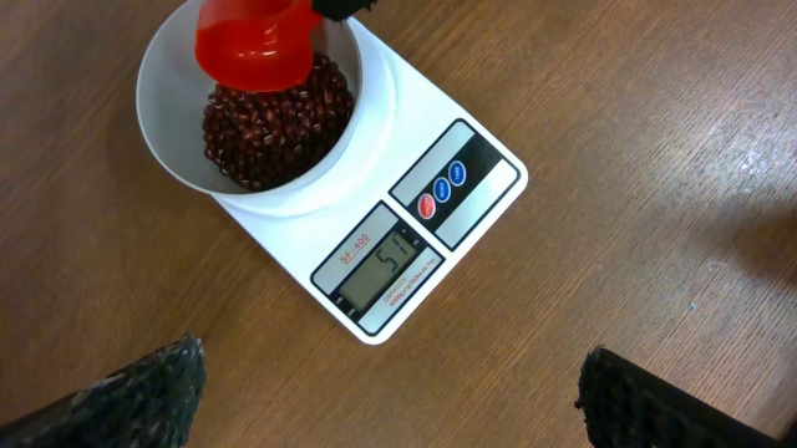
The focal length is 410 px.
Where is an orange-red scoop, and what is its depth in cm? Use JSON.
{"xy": [253, 31], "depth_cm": 18.4}
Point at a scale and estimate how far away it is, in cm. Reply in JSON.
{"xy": [371, 249], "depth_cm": 25.4}
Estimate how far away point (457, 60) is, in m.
0.289
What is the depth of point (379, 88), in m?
0.251
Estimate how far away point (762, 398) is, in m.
0.244
